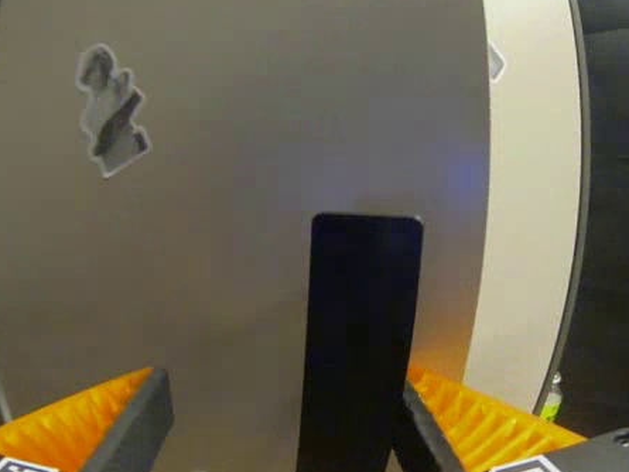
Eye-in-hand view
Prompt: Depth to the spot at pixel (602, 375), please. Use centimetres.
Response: That's 107.9 cm.

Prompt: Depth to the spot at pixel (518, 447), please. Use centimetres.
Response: That's 9.5 cm.

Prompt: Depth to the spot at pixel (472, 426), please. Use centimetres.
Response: That's 11.0 cm.

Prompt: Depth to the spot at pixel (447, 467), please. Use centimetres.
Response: That's 9.2 cm.

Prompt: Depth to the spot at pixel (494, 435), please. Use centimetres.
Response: That's 10.3 cm.

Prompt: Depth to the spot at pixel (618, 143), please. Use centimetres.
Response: That's 103.9 cm.

